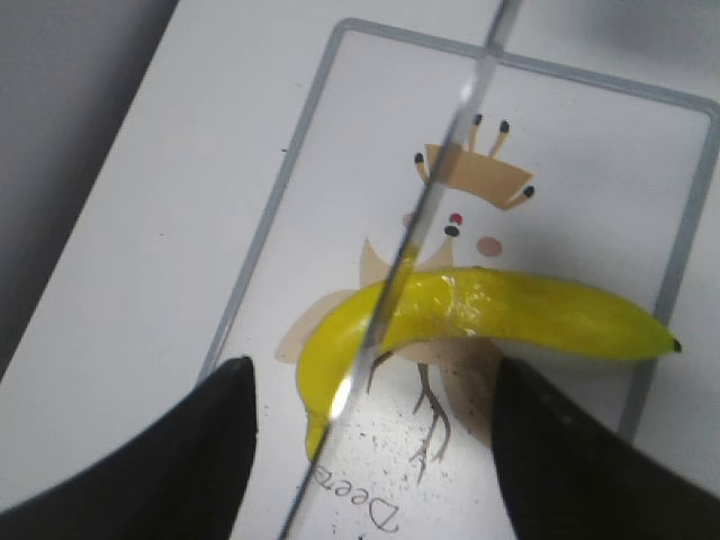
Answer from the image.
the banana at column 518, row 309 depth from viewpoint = 25.7 cm
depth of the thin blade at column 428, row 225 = 30.8 cm
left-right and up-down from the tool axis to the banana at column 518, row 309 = Right 6.9 cm, then down 4.2 cm
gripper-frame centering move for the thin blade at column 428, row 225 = Right 3.3 cm, then down 2.1 cm
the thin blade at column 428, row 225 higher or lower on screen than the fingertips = Higher
